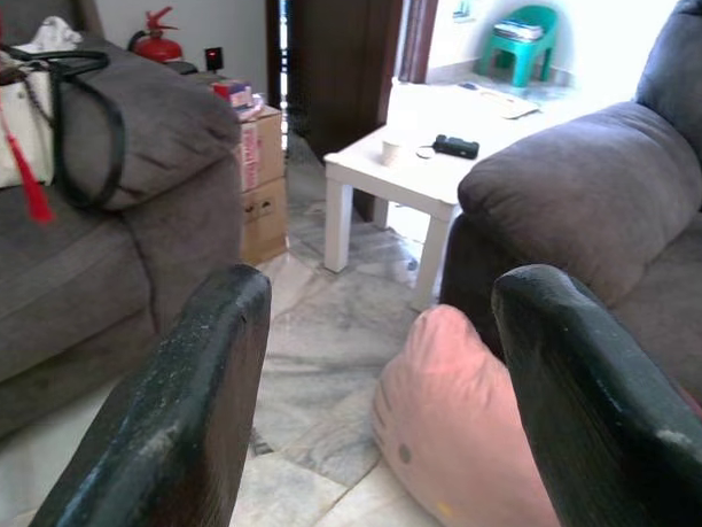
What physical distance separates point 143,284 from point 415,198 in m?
0.550

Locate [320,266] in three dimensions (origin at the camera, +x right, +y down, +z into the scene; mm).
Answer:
(-82, 8, 1252)

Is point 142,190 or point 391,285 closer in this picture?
point 142,190

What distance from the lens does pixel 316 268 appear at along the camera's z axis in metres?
1.246

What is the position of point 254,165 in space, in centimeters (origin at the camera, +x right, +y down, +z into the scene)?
(-22.6, -22.8, 107.6)

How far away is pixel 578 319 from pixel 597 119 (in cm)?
92.2

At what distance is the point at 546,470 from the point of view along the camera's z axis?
81 millimetres

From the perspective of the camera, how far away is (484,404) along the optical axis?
0.650 m

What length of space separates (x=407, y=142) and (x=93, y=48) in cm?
70.0

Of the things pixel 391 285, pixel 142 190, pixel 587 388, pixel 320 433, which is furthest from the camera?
pixel 391 285

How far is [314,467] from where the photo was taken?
32.83 inches

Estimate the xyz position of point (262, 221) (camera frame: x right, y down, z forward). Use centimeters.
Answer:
(-22.4, -10.8, 116.7)

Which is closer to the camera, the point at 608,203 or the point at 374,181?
the point at 608,203

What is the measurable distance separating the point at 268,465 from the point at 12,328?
0.462m

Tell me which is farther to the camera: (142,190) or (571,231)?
(142,190)

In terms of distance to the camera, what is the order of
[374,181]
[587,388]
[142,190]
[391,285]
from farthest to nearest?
1. [391,285]
2. [374,181]
3. [142,190]
4. [587,388]

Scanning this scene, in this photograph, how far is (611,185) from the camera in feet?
2.161

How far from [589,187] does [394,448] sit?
20.05 inches

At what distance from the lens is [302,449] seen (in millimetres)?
858

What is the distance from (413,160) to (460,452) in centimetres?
65.4

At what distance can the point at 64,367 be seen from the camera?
2.526 ft

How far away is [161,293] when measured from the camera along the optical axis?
2.719 ft

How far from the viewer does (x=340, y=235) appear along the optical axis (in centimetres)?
116.1
